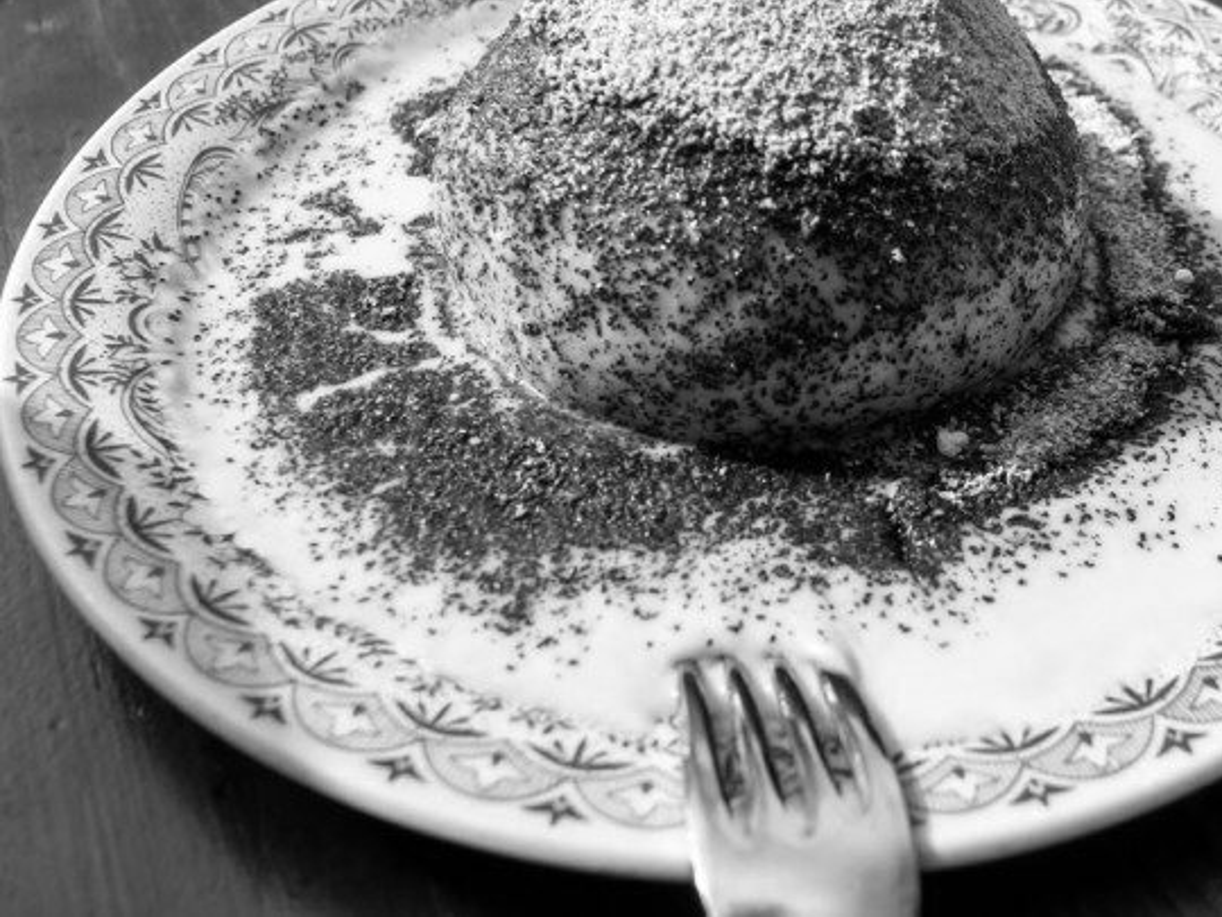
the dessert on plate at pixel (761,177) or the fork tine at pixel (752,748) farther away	the dessert on plate
